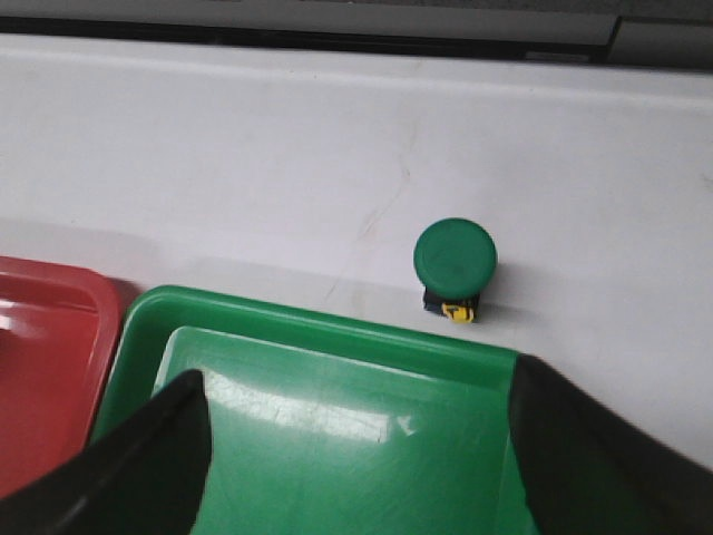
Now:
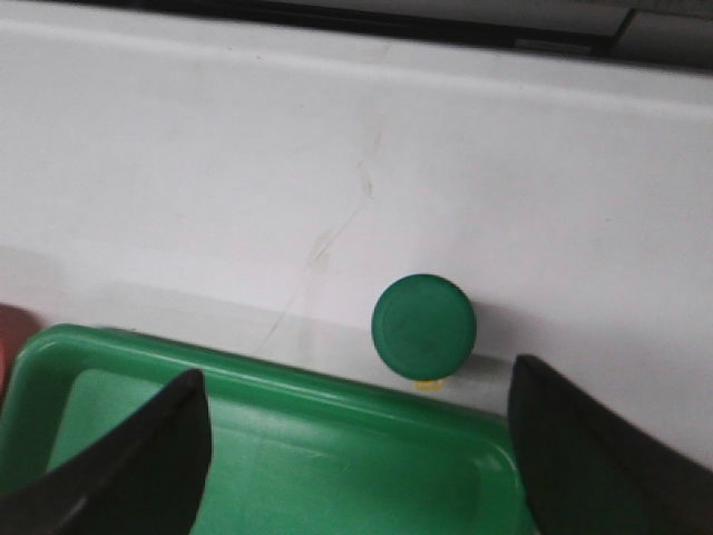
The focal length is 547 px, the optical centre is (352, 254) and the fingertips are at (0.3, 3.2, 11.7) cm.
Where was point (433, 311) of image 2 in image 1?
[461, 242]
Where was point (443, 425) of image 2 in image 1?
[473, 353]
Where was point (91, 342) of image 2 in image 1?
[188, 298]
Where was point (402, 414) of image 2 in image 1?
[438, 347]
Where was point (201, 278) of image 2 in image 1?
[271, 251]
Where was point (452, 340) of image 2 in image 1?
[478, 265]
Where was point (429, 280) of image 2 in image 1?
[458, 221]
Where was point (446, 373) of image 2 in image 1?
[473, 295]
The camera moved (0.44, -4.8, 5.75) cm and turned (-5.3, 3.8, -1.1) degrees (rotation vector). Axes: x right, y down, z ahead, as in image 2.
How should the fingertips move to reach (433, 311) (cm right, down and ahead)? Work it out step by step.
In image 1: (461, 242)
Lens distortion: small
With the camera's turn undone = (461, 242) rotated by (5.3, -3.8, 1.1) degrees = (425, 193)
Parallax in y = 193 − 311 = -118 px
Pixels from centre = 193 − 254 = -61 px
Depth = (focal length × move down − pixels from centre × move ahead) ÷ parallax = (547 × (-4.8) − (-61) × 5.75) ÷ (-118) = (-2625.6 − (-350.75)) ÷ (-118) = -2274.85 ÷ (-118) = 19.3 cm
Right of the camera = (x − centre x) × depth ÷ focal length = (433 − 352) × 19.3 ÷ 547 = 2.9 cm
Down from the camera = (y − centre y) × depth ÷ focal length = (311 − 254) × 19.3 ÷ 547 = 2.0 cm
From the fingertips = (right, down, depth) − fingertips = (2.9, 2.0, 19.3) − (0.3, 3.2, 11.7) = (2.6, -1.2, 7.6) cm
Is that point where the fingertips would close? no
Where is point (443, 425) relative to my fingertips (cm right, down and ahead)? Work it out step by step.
In image 1: (473, 353)
Lens distortion: small
With the camera's turn undone = (473, 353) rotated by (5.3, -3.8, 1.1) degrees = (433, 302)
Parallax in y = 302 − 425 = -123 px
Pixels from centre = 302 − 254 = 48 px
Depth = (focal length × move down − pixels from centre × move ahead) ÷ parallax = (547 × (-4.8) − 48 × 5.75) ÷ (-123) = (-2625.6 − 276) ÷ (-123) = -2901.6 ÷ (-123) = 23.6 cm
Right of the camera = (x − centre x) × depth ÷ focal length = (443 − 352) × 23.6 ÷ 547 = 3.9 cm
Down from the camera = (y − centre y) × depth ÷ focal length = (425 − 254) × 23.6 ÷ 547 = 7.4 cm
From the fingertips = (right, down, depth) − fingertips = (3.9, 7.4, 23.6) − (0.3, 3.2, 11.7) = (3.6, 4.2, 11.9) cm
Is that point where the fingertips would close? no
